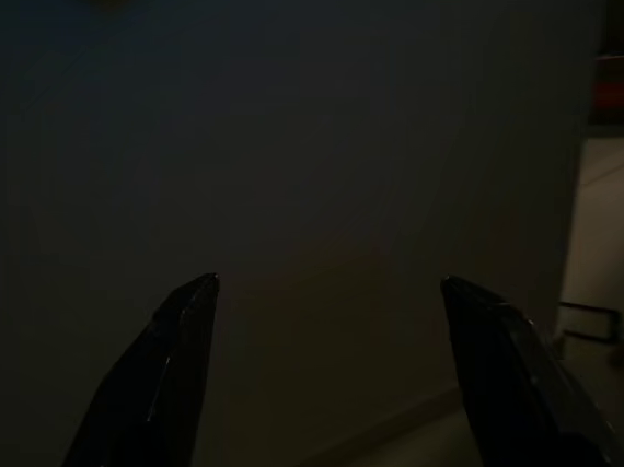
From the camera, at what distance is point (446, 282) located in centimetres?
11.3

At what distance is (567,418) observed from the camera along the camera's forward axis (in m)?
0.065

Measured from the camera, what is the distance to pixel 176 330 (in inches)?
3.20

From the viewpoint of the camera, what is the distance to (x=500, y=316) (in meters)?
0.083

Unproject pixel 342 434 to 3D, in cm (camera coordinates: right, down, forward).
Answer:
(5.1, 33.9, 74.2)

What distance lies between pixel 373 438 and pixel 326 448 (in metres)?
0.087

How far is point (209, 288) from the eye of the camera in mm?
105

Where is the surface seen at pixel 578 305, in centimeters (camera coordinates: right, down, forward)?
(51.5, 14.0, 86.4)

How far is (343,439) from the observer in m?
0.755

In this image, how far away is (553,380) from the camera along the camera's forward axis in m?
0.070

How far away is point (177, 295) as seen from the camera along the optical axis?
0.096 m

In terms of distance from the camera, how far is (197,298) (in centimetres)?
9.5

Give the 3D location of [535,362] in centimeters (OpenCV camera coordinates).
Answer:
(3.7, 2.1, 7.3)
